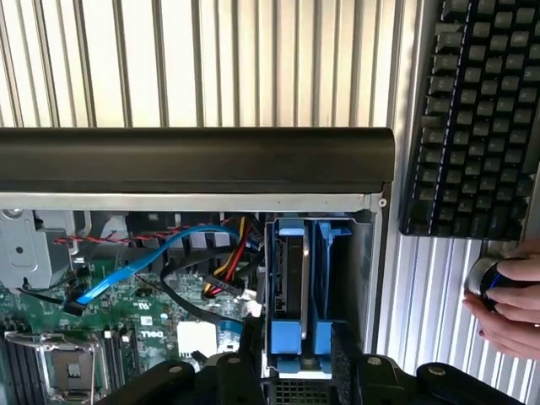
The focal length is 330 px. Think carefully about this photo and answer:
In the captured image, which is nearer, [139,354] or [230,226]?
[230,226]

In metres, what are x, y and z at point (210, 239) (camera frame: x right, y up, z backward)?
(-0.049, -0.028, -0.279)

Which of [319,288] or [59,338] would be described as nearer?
[319,288]

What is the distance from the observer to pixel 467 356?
1.382ft

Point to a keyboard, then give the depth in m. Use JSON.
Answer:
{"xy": [477, 118], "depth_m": 0.323}

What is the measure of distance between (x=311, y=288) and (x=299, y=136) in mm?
115

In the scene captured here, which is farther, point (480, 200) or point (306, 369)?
point (480, 200)

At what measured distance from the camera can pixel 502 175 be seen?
1.088ft

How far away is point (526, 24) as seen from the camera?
0.990 ft

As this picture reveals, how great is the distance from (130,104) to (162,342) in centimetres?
27.9

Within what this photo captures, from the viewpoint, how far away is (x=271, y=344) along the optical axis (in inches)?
9.44

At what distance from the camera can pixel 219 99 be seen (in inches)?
13.88

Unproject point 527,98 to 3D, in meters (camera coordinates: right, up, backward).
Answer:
(0.247, 0.103, -0.314)

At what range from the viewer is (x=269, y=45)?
1.112 feet

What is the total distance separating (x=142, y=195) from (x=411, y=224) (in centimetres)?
27.4

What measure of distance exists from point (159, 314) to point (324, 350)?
22.8 cm

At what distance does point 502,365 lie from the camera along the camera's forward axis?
42.4 centimetres

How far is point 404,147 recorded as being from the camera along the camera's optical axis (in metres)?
0.358
